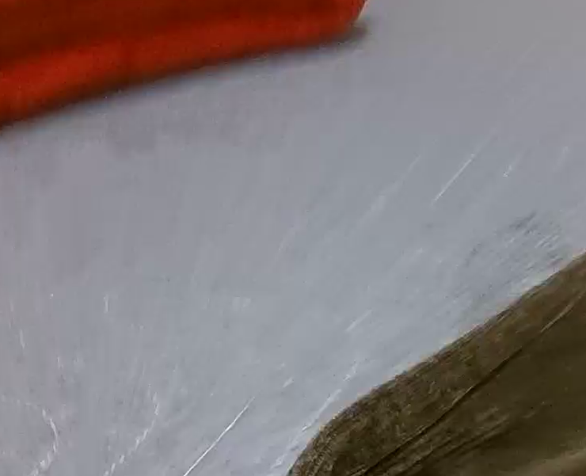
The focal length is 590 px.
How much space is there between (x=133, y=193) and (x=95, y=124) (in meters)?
0.160

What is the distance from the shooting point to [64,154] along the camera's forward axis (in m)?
0.530

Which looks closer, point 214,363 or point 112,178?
point 214,363

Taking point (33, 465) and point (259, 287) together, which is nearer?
point (33, 465)

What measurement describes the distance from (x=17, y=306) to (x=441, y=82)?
0.439m

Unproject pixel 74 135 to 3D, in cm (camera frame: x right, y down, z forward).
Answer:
(-21.7, -11.0, 55.9)

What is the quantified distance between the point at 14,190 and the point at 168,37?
235 mm

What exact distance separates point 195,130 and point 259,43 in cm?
17.3

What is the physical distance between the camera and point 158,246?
0.398 meters

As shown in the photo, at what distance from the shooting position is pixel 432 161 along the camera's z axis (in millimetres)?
452

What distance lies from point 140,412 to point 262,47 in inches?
18.58

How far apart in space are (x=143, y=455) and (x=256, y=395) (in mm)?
65

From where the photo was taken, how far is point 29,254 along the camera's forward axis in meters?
0.410

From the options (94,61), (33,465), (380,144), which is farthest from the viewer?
(94,61)

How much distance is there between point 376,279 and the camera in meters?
0.351

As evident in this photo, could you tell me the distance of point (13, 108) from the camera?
1.901 ft

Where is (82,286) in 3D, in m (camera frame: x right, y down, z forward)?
(-0.140, 0.028, 0.374)

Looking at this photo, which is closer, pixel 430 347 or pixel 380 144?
pixel 430 347

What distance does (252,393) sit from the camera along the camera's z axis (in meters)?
0.292

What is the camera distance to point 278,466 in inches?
10.05

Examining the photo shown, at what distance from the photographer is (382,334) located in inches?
12.43

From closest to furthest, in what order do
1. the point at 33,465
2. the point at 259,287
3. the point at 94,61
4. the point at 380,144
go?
the point at 33,465 < the point at 259,287 < the point at 380,144 < the point at 94,61

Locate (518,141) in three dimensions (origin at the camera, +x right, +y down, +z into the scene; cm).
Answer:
(18.8, -8.8, 47.1)
